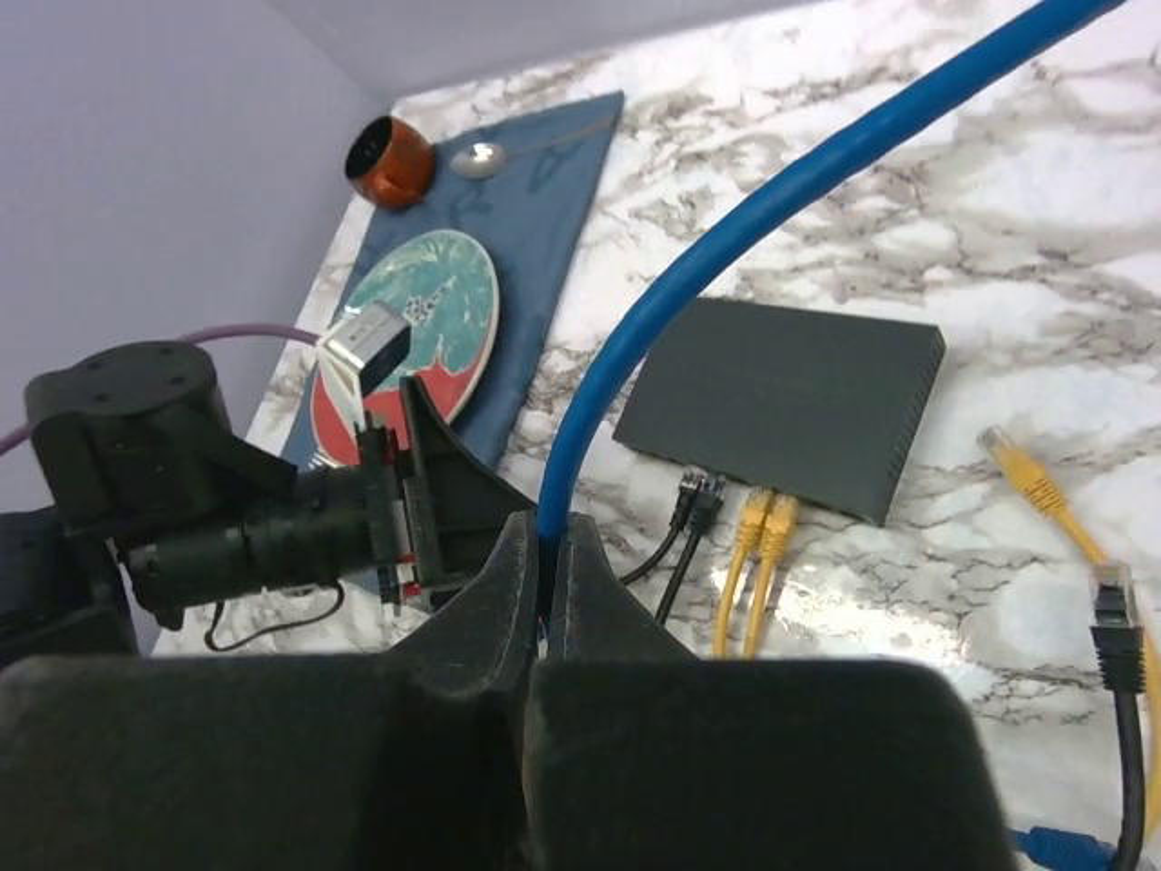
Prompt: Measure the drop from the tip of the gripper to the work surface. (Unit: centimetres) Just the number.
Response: 24.3

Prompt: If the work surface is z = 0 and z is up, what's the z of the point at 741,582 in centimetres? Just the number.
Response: 0.0

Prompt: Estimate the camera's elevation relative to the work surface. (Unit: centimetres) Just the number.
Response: 35.9

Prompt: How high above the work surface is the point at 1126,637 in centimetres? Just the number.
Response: 1.9

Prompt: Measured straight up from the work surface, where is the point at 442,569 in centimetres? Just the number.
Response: 14.0

